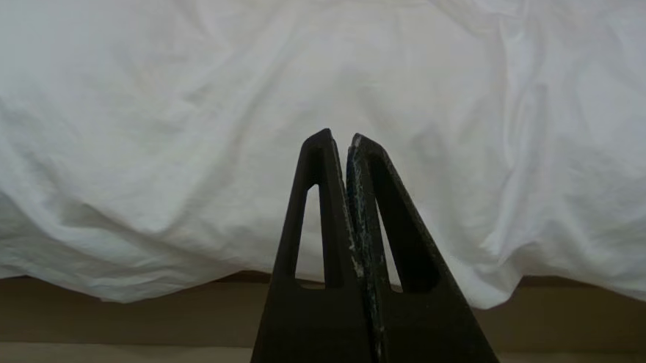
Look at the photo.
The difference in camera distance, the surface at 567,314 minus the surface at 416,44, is 35.4cm.
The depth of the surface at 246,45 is 42.8cm.
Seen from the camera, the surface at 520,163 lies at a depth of 41.6cm.
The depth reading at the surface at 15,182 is 39.0cm.
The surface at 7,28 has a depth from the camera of 41.1cm.
